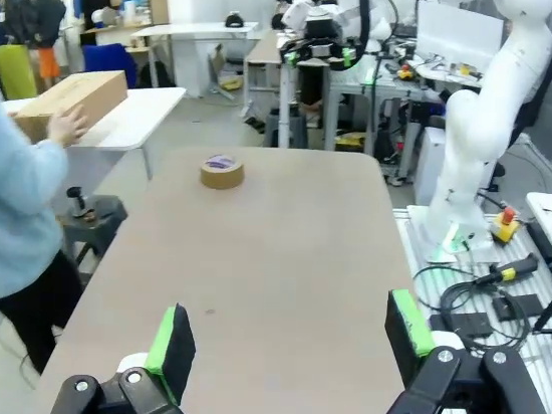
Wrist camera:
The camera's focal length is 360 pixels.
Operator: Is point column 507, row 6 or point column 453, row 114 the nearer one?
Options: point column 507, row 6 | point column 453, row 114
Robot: point column 507, row 6
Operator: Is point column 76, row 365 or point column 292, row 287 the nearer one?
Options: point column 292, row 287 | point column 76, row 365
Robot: point column 76, row 365
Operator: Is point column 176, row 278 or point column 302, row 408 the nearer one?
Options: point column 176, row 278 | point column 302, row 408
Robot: point column 302, row 408
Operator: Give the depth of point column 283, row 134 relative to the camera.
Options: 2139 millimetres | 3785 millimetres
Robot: 2139 millimetres
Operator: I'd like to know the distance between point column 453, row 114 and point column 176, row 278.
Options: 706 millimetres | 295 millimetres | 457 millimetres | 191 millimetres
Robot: 706 millimetres
